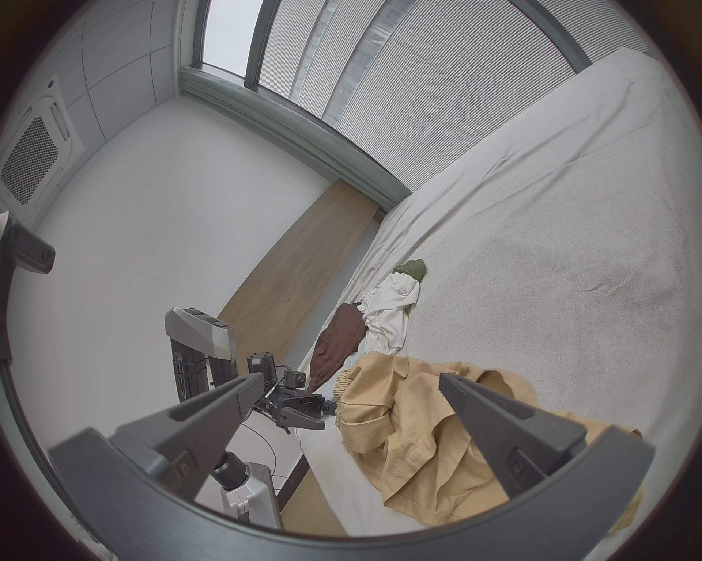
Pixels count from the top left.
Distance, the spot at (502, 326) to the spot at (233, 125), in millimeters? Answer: 2071mm
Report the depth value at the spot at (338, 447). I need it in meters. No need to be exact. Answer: 0.34m
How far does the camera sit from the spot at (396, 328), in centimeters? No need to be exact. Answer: 43cm
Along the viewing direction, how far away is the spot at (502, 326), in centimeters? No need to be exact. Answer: 23cm
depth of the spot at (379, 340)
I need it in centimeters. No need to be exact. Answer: 44cm
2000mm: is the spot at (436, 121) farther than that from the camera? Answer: no
